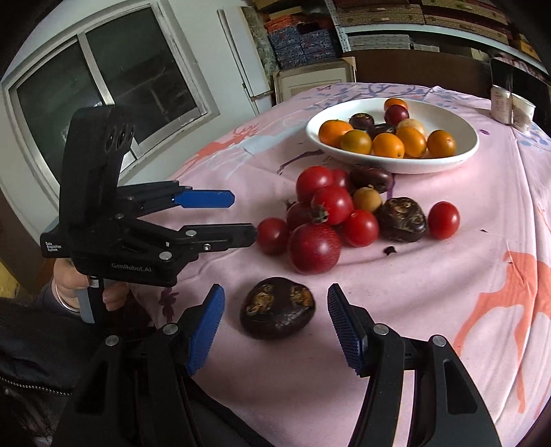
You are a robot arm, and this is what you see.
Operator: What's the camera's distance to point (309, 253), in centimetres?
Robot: Somewhere near 13.8 centimetres.
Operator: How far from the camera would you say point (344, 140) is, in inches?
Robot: The depth is 8.3 inches.
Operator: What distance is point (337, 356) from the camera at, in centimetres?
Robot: 10.3 centimetres or so.
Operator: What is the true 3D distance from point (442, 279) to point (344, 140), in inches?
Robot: It's about 6.8 inches.
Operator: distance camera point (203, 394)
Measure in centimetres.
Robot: Somewhere near 10.3 centimetres.
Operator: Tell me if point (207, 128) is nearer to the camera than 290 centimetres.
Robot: Yes
